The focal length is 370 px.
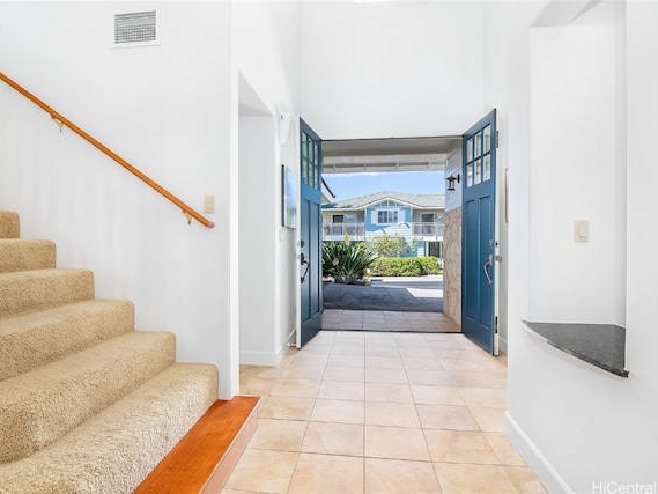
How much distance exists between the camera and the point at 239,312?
3.34 meters

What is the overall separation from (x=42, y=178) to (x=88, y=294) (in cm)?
81

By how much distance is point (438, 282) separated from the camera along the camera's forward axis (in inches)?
439

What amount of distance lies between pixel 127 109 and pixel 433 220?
15.7 meters

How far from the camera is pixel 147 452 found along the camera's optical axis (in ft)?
4.85

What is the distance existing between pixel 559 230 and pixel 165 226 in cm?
219

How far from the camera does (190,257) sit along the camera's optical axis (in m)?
2.26

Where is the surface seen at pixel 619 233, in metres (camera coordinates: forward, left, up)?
(1.83, -1.40, 0.07)

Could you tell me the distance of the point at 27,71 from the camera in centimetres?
232

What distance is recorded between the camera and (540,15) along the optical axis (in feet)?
5.97

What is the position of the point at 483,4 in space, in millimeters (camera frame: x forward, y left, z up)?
(4285, -1765, 2775)

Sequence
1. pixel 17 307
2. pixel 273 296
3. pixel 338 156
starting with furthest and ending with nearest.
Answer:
pixel 338 156 > pixel 273 296 > pixel 17 307

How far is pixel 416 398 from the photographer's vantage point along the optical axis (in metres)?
2.67

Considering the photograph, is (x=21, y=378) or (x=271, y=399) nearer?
(x=21, y=378)

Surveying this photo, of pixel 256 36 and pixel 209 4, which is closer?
pixel 209 4

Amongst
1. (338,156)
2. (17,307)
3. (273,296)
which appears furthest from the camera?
(338,156)

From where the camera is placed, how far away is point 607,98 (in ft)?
6.13

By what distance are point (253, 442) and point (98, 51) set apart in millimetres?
2559

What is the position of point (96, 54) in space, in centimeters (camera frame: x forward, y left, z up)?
(229, 147, 122)

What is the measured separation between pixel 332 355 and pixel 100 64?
9.78 feet

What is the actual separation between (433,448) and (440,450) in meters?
0.04

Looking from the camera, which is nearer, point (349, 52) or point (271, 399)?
point (271, 399)

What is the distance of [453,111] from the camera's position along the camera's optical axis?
443 cm
